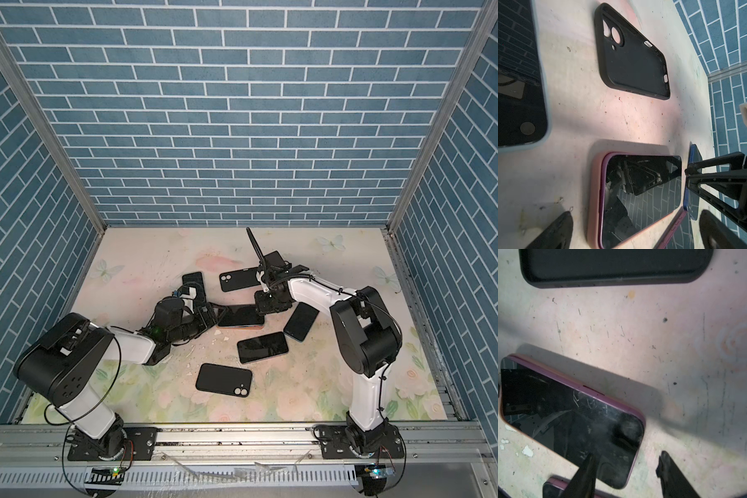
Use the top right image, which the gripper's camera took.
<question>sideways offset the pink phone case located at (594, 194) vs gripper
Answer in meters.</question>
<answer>Left by 0.031 meters</answer>
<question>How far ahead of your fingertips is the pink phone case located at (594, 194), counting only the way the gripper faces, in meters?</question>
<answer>0.018 meters</answer>
